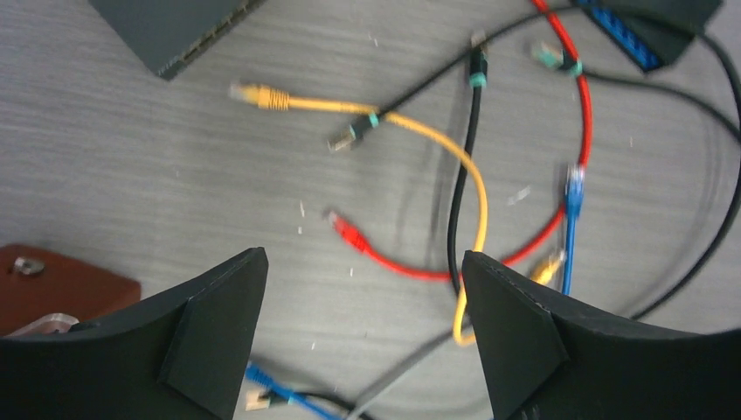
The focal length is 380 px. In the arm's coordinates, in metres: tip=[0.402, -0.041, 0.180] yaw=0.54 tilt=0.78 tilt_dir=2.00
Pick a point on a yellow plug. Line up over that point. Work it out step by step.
Yellow plug: at (258, 95)
Where the gripper would land: (342, 214)
Offset right in the image ≈ -0.063 m
Offset up in the image ≈ 0.091 m
Image right, in the arm's axes = (cos(yaw), sin(yaw)) = (cos(0.54), sin(0.54)) = (0.858, 0.514)
Image up, in the arm's axes = (-sin(yaw), cos(yaw)) = (-0.514, 0.858)
Move = offset right × image right + offset up × image up = -0.063 × (0.858, 0.514) + 0.091 × (-0.514, 0.858) = (-0.101, 0.046) m
New position = tip + move = (0.402, -0.041) + (-0.101, 0.046) = (0.301, 0.005) m
Distance to move = √((-0.101)² + 0.046²) = 0.111 m
Lined up already (within 0.02 m)? 0.111 ≥ 0.02, so no
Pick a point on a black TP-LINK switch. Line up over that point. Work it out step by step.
Black TP-LINK switch: at (168, 30)
Where the gripper would land: (342, 214)
Offset right in the image ≈ -0.121 m
Offset up in the image ≈ 0.131 m
Image right, in the arm's axes = (cos(yaw), sin(yaw)) = (cos(0.54), sin(0.54)) = (0.858, 0.514)
Image up, in the arm's axes = (-sin(yaw), cos(yaw)) = (-0.514, 0.858)
Move = offset right × image right + offset up × image up = -0.121 × (0.858, 0.514) + 0.131 × (-0.514, 0.858) = (-0.171, 0.050) m
New position = tip + move = (0.402, -0.041) + (-0.171, 0.050) = (0.231, 0.009) m
Distance to move = √((-0.171)² + 0.050²) = 0.178 m
Lined up already (within 0.02 m)? 0.178 ≥ 0.02, so no
